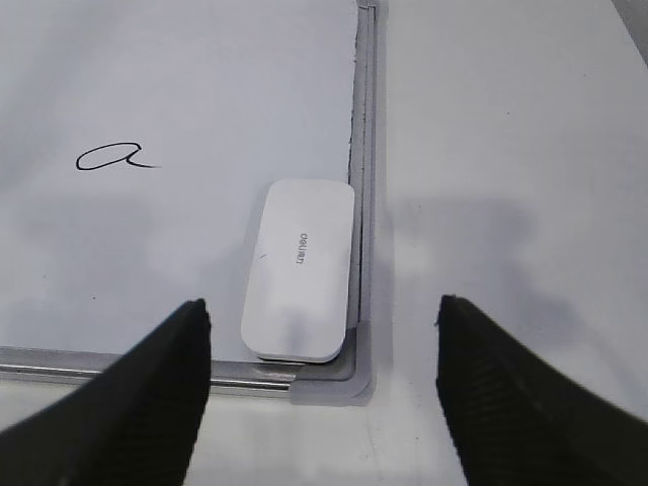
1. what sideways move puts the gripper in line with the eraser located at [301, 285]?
0.4 inches left to line up with the eraser located at [301, 285].
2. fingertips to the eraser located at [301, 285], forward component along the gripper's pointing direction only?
Around 6.4 inches forward.
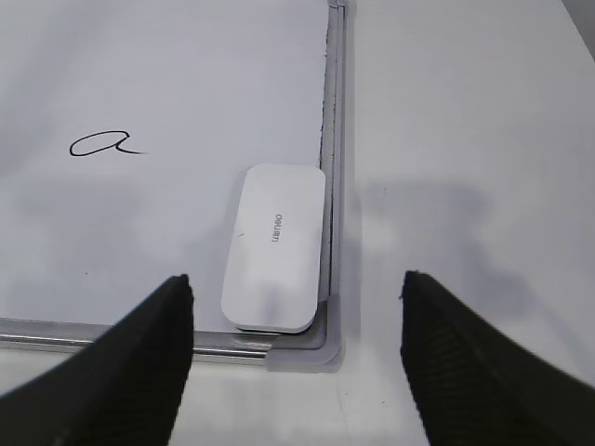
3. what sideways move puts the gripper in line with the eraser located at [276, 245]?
0.4 inches left to line up with the eraser located at [276, 245].
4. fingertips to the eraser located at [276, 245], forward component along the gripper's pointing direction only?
Around 6.8 inches forward.
